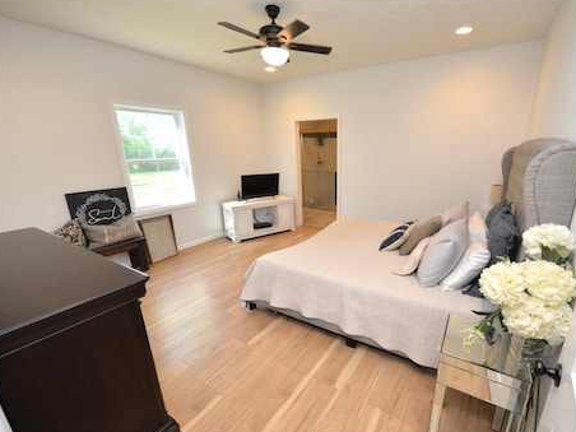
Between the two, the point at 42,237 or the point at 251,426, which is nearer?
the point at 251,426

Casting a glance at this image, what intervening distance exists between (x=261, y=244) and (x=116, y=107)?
2.52m

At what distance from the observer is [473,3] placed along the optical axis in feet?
6.51

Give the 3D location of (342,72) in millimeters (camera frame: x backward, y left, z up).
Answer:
(-3993, -901, 2210)

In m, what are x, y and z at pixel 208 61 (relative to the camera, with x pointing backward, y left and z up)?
(-3.80, 0.99, 2.07)

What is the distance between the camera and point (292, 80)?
4.59m

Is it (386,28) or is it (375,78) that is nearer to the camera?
(386,28)

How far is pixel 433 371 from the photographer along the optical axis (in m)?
1.60

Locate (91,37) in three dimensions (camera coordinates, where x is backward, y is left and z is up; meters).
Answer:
(-3.22, 2.01, 1.89)

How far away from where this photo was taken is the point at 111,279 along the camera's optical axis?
127 centimetres

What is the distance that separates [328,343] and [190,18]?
3.07 meters

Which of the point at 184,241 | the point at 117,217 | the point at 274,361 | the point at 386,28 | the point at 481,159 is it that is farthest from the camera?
the point at 184,241

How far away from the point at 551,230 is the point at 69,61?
14.1 ft

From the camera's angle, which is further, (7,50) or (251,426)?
(7,50)

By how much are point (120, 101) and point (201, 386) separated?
3.33m

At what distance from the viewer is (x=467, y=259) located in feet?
4.91

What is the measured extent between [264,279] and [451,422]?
159 cm

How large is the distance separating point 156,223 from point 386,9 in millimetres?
3658

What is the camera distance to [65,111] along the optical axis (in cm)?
322

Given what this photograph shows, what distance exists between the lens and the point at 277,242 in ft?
14.3

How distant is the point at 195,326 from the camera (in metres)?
2.39

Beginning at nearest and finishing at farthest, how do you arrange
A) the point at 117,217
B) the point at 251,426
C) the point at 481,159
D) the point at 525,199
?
the point at 525,199 → the point at 251,426 → the point at 481,159 → the point at 117,217

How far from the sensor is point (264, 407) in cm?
156
